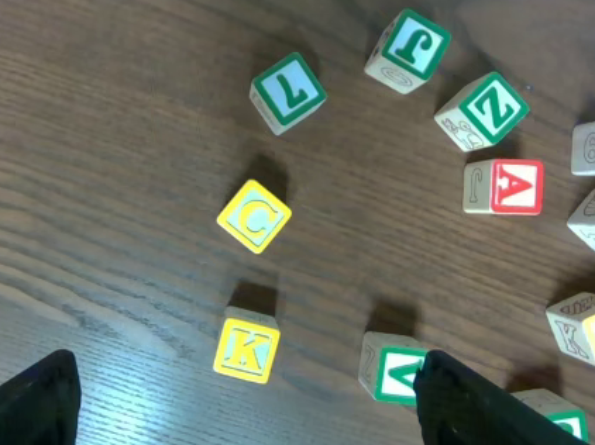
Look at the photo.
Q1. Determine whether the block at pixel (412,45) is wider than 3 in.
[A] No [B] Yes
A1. [A]

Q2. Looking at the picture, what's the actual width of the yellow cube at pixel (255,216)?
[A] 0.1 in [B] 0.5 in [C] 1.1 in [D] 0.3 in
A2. [C]

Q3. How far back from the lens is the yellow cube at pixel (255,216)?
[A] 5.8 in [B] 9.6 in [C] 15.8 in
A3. [B]

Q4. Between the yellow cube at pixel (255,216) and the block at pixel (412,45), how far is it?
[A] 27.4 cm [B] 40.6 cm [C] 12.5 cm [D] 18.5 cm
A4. [C]

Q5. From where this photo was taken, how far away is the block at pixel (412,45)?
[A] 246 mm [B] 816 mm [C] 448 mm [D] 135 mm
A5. [A]

